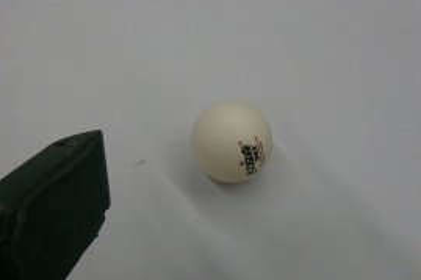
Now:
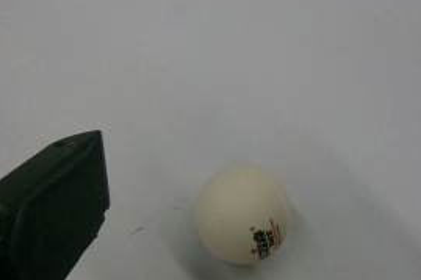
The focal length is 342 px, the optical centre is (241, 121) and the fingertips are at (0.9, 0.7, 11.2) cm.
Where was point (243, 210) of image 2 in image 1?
[231, 132]
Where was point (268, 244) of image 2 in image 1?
[254, 158]
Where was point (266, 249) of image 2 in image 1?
[252, 163]
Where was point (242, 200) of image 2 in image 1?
[231, 124]
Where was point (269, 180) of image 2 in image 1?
[255, 113]
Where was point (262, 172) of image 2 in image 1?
[247, 107]
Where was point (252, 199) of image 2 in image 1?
[240, 123]
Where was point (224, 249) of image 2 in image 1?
[215, 166]
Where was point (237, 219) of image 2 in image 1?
[226, 140]
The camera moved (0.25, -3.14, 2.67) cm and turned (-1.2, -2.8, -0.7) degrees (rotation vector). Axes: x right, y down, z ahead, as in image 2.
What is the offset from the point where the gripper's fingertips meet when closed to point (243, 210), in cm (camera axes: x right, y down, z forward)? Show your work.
Match in image 1: (231, 132)
Lens distortion: small
Without the rotation = (231, 132) rotated by (1.2, 2.8, 0.7) degrees = (248, 125)
Shift in y = 125 - 210 = -85 px
Pixels from centre = 125 - 121 = 4 px
Depth = (focal length * move down - pixels from centre * move ahead) / shift = (342 * (-3.14) - 4 * 2.67) / (-85) = (-1073.88 - 10.68) / (-85) = -1084.56 / (-85) = 12.8 cm
Right of the camera = (x - centre x) * depth / focal length = (243 - 241) * 12.8 / 342 = 0.1 cm
Down from the camera = (y - centre y) * depth / focal length = (210 - 121) * 12.8 / 342 = 3.3 cm
From the fingertips = (right, down, depth) - fingertips = (0.1, 3.3, 12.8) - (0.9, 0.7, 11.2) = (-0.8, 2.6, 1.6) cm
Is that point where the fingertips would close? no
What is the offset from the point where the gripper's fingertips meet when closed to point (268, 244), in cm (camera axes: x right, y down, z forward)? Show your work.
Match in image 1: (254, 158)
Lens distortion: small
Without the rotation = (254, 158) rotated by (1.2, 2.8, 0.7) degrees = (270, 151)
Shift in y = 151 - 244 = -93 px
Pixels from centre = 151 - 121 = 30 px
Depth = (focal length * move down - pixels from centre * move ahead) / shift = (342 * (-3.14) - 30 * 2.67) / (-93) = (-1073.88 - 80.1) / (-93) = -1153.98 / (-93) = 12.4 cm
Right of the camera = (x - centre x) * depth / focal length = (268 - 241) * 12.4 / 342 = 1.0 cm
Down from the camera = (y - centre y) * depth / focal length = (244 - 121) * 12.4 / 342 = 4.5 cm
From the fingertips = (right, down, depth) - fingertips = (1.0, 4.5, 12.4) - (0.9, 0.7, 11.2) = (0.1, 3.8, 1.2) cm
Is that point where the fingertips would close? no
